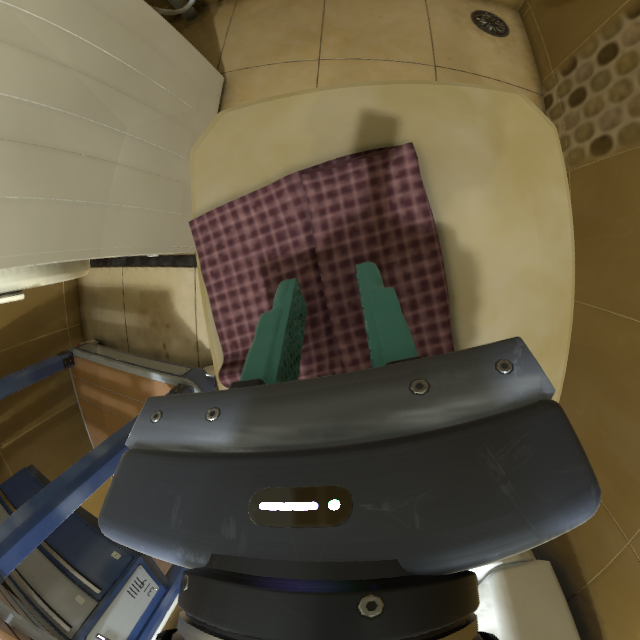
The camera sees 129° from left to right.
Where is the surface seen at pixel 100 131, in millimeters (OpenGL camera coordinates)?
(-352, 302, -287)

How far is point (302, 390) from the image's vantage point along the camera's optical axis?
6.6 centimetres

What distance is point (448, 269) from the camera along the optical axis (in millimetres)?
162

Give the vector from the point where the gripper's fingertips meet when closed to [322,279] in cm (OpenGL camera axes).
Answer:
(-0.4, 0.6, -1.4)

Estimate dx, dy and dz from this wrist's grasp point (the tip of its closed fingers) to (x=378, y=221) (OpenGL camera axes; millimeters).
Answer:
(28, 39, -2)

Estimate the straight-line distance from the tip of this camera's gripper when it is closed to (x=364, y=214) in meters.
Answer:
0.047

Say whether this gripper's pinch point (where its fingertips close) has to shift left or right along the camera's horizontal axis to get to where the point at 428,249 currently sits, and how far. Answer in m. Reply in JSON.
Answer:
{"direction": "right", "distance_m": 0.056}

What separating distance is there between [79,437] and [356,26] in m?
1.763

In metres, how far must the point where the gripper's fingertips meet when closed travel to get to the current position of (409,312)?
0.049

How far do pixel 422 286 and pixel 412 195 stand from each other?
0.172ft

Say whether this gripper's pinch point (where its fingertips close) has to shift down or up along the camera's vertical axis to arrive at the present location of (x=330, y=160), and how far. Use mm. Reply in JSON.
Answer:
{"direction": "up", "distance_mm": 78}

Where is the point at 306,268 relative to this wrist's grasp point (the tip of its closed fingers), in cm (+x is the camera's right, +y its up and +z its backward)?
(-1.4, 1.4, -2.0)

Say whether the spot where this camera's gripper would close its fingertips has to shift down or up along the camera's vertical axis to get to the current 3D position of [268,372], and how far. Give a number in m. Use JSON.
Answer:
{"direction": "down", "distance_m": 0.036}

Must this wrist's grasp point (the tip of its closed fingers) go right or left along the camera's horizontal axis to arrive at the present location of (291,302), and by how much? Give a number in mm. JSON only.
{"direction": "left", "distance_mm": 18}

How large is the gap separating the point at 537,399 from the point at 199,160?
22.4cm

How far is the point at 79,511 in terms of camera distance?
42.3cm

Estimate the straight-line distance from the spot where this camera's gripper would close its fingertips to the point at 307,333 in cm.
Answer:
3.9

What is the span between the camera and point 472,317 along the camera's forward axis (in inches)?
6.50

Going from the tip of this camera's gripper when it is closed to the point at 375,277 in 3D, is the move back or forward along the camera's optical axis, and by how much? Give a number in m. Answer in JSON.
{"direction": "back", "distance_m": 0.025}

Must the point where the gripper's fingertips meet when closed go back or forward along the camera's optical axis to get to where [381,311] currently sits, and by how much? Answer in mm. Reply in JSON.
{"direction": "back", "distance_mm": 47}
